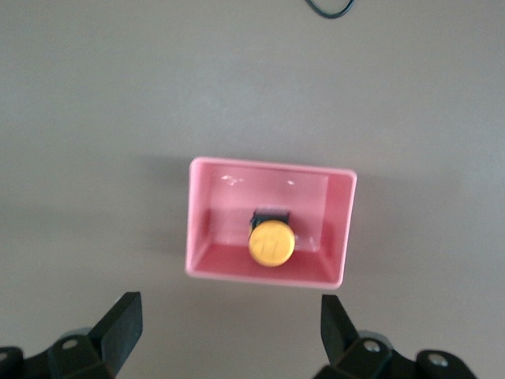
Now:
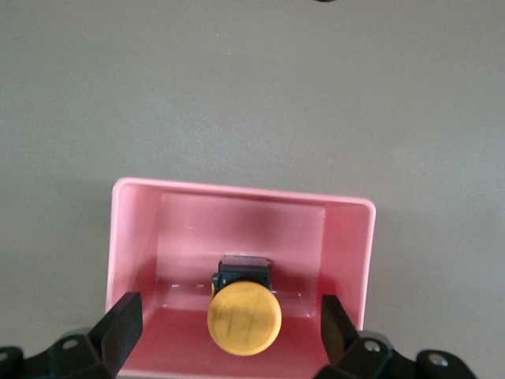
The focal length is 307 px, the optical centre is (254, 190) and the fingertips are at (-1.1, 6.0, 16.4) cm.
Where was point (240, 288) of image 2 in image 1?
[269, 225]
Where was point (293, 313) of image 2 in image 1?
[304, 247]
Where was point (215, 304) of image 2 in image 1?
[254, 234]
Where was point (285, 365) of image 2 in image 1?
[297, 275]
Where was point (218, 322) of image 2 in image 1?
[256, 245]
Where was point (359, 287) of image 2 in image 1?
[344, 229]
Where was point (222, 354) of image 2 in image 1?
[257, 266]
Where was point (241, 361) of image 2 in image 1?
[269, 272]
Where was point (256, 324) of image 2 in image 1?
[279, 246]
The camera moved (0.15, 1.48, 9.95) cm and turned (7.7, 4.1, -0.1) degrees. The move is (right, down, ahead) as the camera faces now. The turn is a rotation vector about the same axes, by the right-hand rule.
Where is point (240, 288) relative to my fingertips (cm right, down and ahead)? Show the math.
In image 1: (269, 225)
Lens distortion: small
With the camera's turn undone = (269, 225) rotated by (-7.7, -4.1, 0.1) degrees = (247, 268)
Disparity in y = 268 − 288 = -20 px
Pixels from centre = 268 − 190 = 78 px
Depth = (focal length × move down − pixels from centre × move ahead) / disparity = (307 × 1.48 − 78 × 9.95) / (-20) = (454.36 − 776.1) / (-20) = -321.74 / (-20) = 16.1 cm
Right of the camera = (x − centre x) × depth / focal length = (240 − 254) × 16.1 / 307 = -0.7 cm
Down from the camera = (y − centre y) × depth / focal length = (288 − 190) × 16.1 / 307 = 5.1 cm
Offset = (right, down, depth) − fingertips = (-0.7, 5.1, 16.1) − (-1.1, 6.0, 16.4) = (0.4, -0.9, -0.3) cm
Between the fingers? yes
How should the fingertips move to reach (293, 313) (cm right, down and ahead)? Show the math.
In image 1: (304, 247)
Lens distortion: small
With the camera's turn undone = (304, 247) rotated by (-7.7, -4.1, 0.1) degrees = (283, 290)
Disparity in y = 290 − 313 = -23 px
Pixels from centre = 290 − 190 = 100 px
Depth = (focal length × move down − pixels from centre × move ahead) / disparity = (307 × 1.48 − 100 × 9.95) / (-23) = (454.36 − 995) / (-23) = -540.64 / (-23) = 23.5 cm
Right of the camera = (x − centre x) × depth / focal length = (293 − 254) × 23.5 / 307 = 3.0 cm
Down from the camera = (y − centre y) × depth / focal length = (313 − 190) × 23.5 / 307 = 9.4 cm
Offset = (right, down, depth) − fingertips = (3.0, 9.4, 23.5) − (-1.1, 6.0, 16.4) = (4.1, 3.4, 7.1) cm
Between the fingers? no
